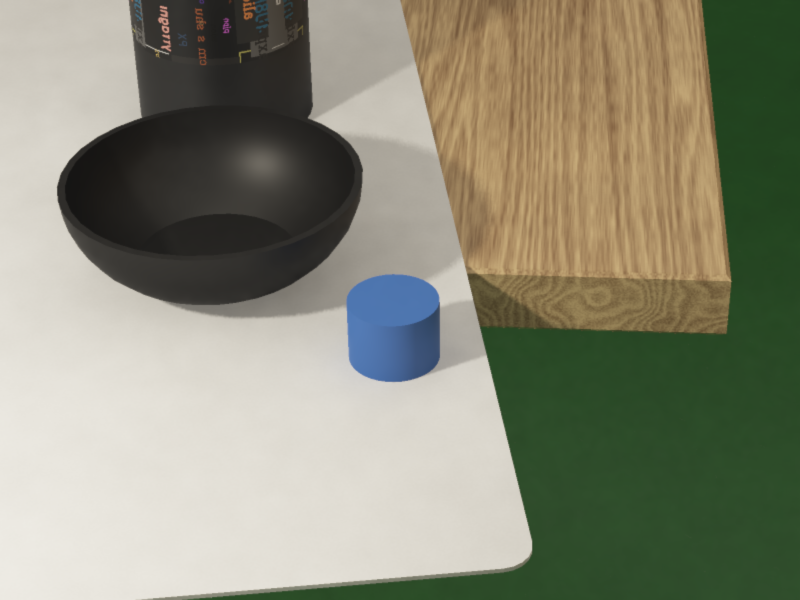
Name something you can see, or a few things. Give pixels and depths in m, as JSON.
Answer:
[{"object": "cylinder", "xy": [393, 327], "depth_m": 0.669}]

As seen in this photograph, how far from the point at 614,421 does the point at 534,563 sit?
0.780 ft

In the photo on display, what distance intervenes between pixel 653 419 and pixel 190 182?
129.5 centimetres

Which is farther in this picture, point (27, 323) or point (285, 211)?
point (285, 211)

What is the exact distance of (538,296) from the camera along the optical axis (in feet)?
2.459

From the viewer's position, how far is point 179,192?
77.2 cm

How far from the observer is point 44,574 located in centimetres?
60.2

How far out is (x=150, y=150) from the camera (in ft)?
2.524

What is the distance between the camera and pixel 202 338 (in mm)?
707

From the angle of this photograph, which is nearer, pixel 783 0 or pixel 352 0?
pixel 352 0

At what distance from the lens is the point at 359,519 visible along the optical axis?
0.621m

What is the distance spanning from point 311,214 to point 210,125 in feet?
0.190

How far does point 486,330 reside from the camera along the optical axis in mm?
2150

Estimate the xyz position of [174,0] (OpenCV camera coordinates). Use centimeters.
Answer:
(-9.2, -12.2, 78.7)

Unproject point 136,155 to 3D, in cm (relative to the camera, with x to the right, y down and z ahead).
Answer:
(-10.5, -5.7, 76.6)

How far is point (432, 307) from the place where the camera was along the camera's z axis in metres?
0.678

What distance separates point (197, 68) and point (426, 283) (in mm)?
171
